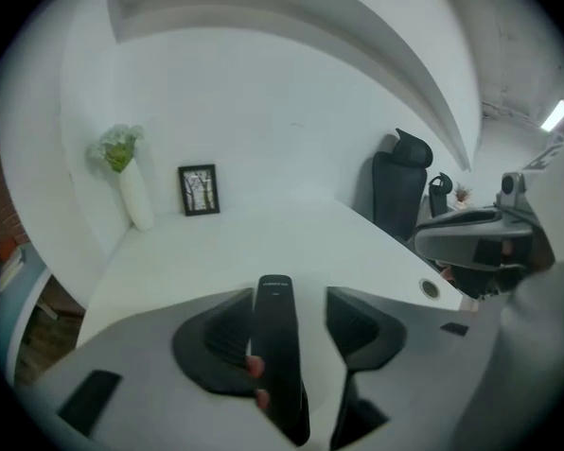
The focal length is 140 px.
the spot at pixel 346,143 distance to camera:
49.9 centimetres
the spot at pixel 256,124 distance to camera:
36.5 centimetres
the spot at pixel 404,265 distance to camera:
29.9 centimetres
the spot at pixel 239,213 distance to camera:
44.9 centimetres
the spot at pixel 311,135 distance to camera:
44.0 centimetres
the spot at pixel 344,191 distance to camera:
63.0 centimetres
